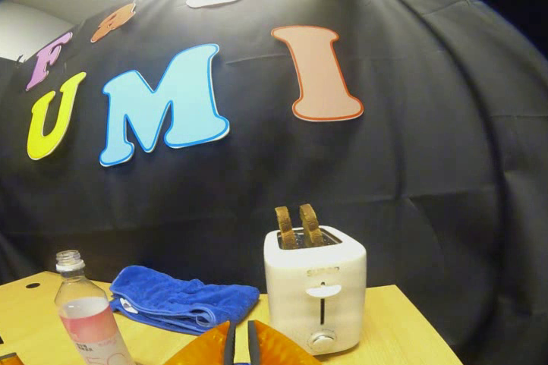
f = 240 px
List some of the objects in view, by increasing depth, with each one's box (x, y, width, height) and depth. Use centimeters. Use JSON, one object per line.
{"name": "white toaster", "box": [263, 226, 104, 128], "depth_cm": 23.0}
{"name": "blue towel", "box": [110, 266, 149, 69], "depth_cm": 45.7}
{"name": "blue letter M", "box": [99, 44, 130, 122], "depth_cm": 45.9}

